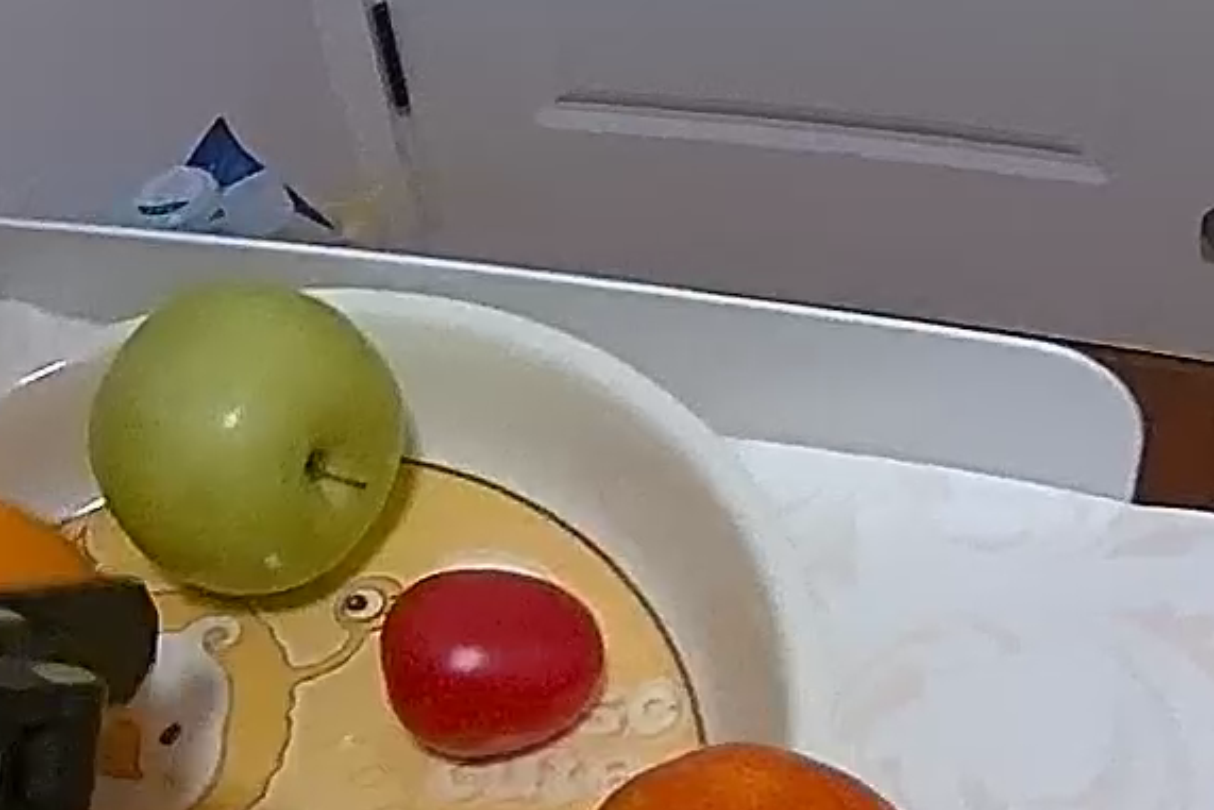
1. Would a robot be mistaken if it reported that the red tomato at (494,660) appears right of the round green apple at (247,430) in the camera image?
No
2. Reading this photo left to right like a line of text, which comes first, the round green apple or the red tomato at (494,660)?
The round green apple
